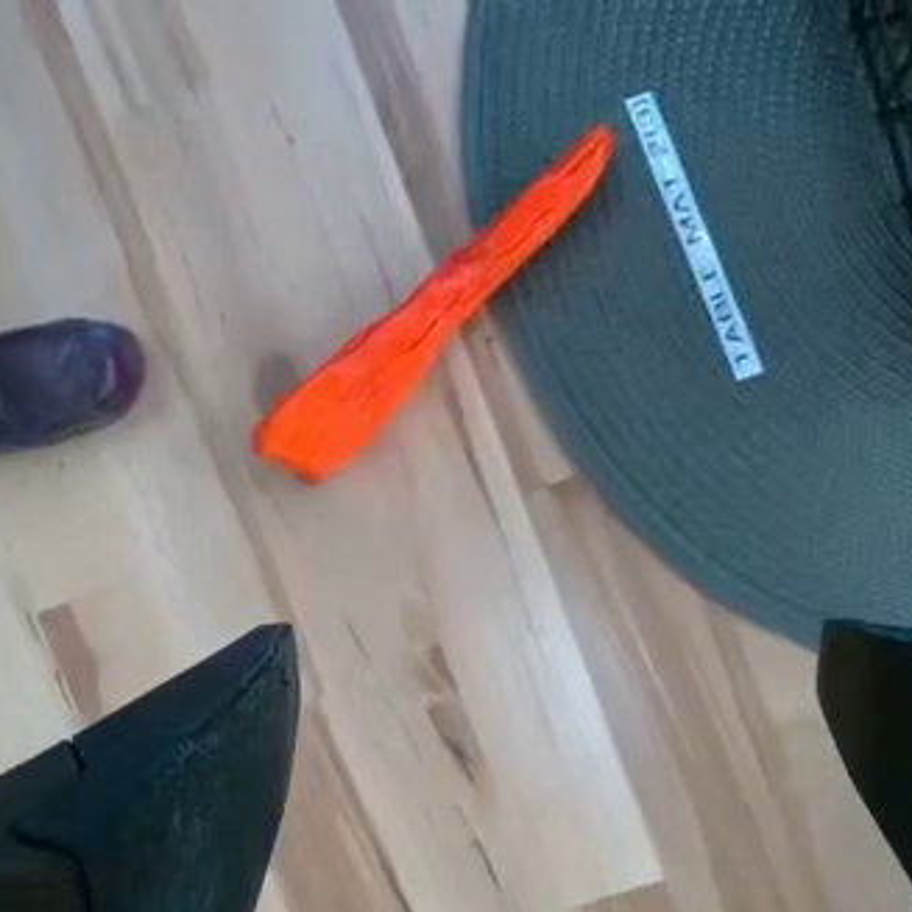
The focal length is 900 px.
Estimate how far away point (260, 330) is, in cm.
30.8
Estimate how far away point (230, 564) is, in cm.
31.5
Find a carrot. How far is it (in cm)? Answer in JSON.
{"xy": [316, 430], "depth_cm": 28.3}
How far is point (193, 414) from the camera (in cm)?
31.1
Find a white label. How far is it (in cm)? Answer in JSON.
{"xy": [645, 110], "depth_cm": 29.4}
